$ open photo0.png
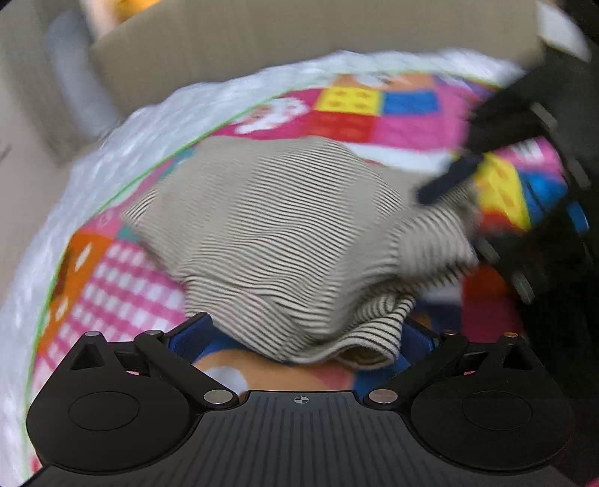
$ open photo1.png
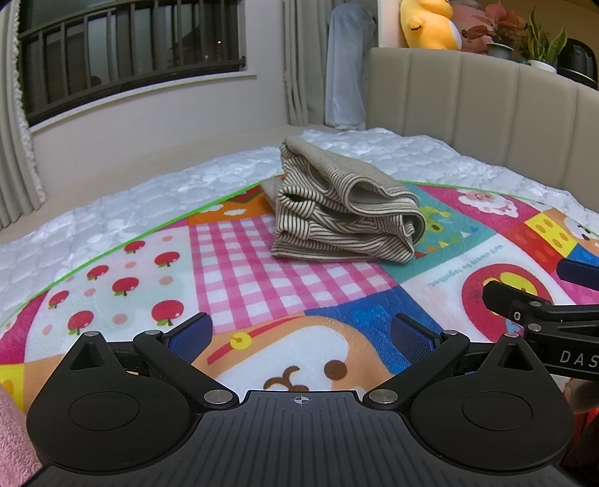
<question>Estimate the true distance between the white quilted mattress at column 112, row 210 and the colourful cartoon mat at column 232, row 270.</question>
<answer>~33.8 cm</answer>
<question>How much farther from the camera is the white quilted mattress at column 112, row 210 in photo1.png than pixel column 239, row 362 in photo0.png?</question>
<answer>26.2 cm</answer>
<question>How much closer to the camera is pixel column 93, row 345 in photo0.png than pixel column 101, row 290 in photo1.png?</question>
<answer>15.6 cm</answer>
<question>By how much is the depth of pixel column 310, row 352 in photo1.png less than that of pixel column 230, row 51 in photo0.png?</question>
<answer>42.1 cm</answer>
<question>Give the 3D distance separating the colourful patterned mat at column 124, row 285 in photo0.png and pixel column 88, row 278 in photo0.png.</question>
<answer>~7.1 cm</answer>
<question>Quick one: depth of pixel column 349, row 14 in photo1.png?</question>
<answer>~119.4 cm</answer>
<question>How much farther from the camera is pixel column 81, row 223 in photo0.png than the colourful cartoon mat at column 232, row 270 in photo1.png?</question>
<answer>6.6 cm</answer>
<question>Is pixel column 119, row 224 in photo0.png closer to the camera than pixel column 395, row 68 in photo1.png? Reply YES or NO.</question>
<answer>YES</answer>
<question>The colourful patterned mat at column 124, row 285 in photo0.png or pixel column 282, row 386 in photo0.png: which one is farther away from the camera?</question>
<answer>the colourful patterned mat at column 124, row 285 in photo0.png</answer>
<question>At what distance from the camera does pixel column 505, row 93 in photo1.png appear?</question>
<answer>~53.5 cm</answer>
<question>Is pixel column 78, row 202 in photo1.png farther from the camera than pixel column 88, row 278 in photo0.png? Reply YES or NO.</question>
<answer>YES</answer>
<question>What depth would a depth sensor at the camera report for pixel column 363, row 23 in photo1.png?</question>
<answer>~121.8 cm</answer>
